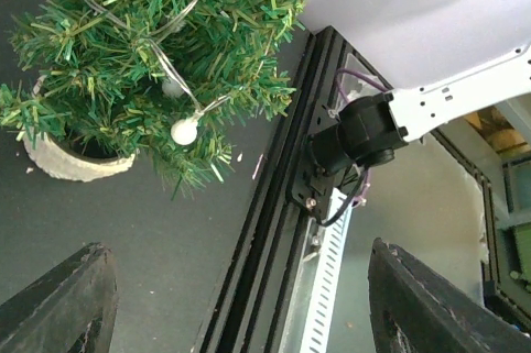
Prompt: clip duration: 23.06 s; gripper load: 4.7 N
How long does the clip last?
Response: The clip lasts 23.06 s.

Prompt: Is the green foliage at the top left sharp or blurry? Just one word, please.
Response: Sharp

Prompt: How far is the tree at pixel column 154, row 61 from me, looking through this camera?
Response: 22.9 cm

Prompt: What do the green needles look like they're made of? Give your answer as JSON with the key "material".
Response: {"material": "plastic"}

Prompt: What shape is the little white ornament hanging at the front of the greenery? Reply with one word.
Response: Round

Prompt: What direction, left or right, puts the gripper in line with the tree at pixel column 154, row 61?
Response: left

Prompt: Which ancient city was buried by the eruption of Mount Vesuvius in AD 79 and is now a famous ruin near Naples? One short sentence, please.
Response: The city was Pompeii.

